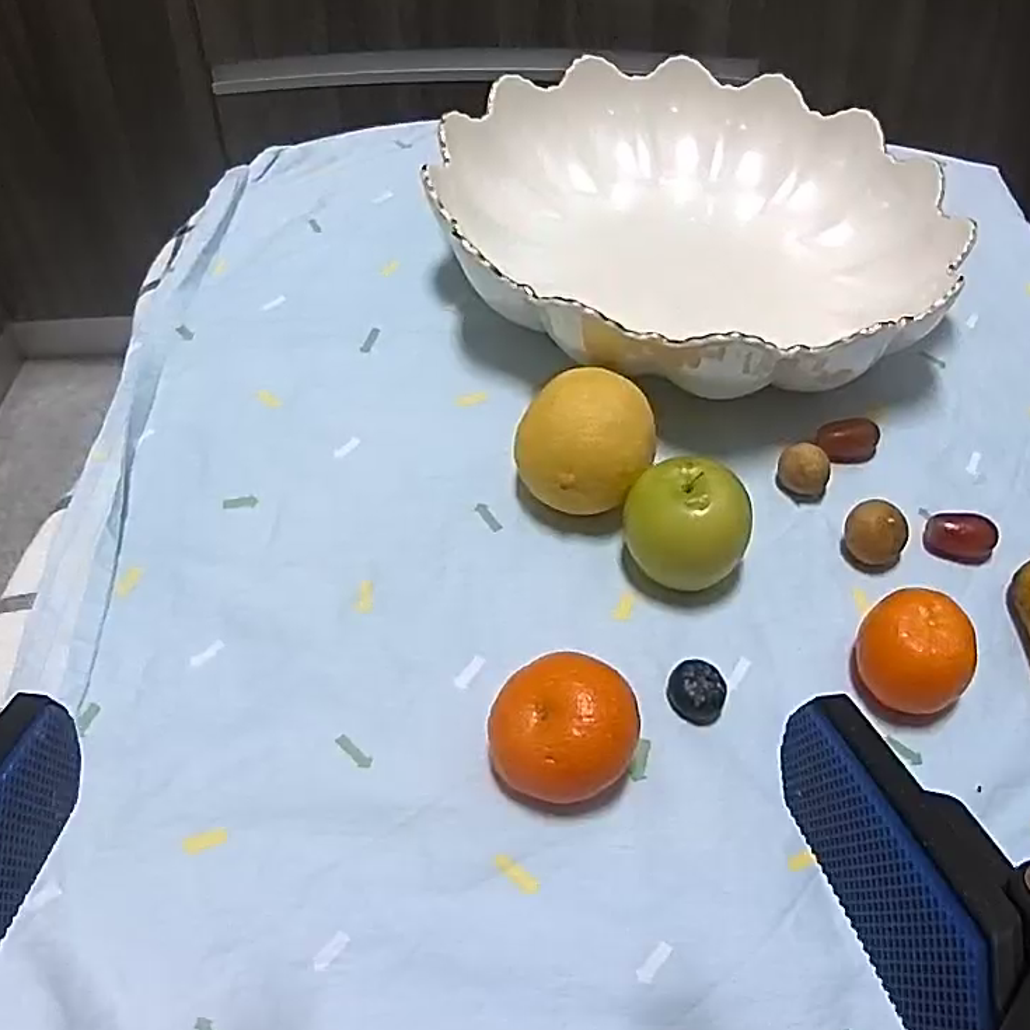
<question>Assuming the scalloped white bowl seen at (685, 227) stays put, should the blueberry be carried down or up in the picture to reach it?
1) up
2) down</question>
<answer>1</answer>
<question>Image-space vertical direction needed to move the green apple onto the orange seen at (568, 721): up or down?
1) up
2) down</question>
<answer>2</answer>
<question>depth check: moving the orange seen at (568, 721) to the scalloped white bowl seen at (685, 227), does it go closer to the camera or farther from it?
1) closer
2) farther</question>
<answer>2</answer>
